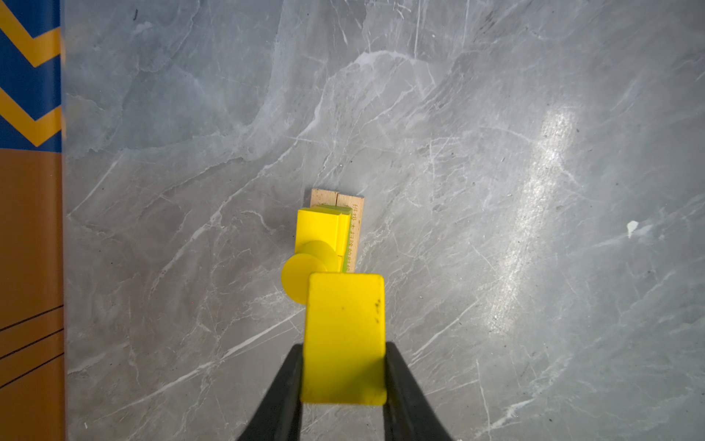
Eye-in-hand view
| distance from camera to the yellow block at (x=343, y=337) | 86 millimetres |
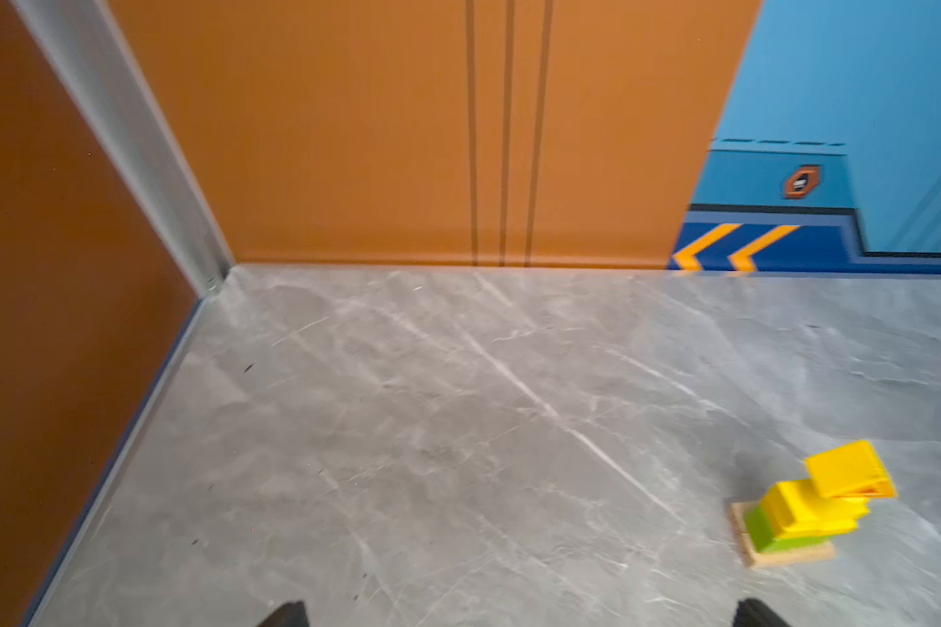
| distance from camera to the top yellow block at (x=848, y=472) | 305 millimetres |
